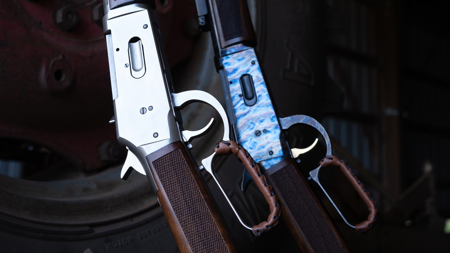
Q: What length does the brown leather wrap seen at (259, 183) have (centimeters)? No need to be exact. Write numbers in words.
A: Ten centimetres.
Q: Please report the distance between the lens and the brown leather wrap seen at (259, 183). Report lengths in centimeters. No need to be exact. Write numbers in words.
A: Sixty-one centimetres.
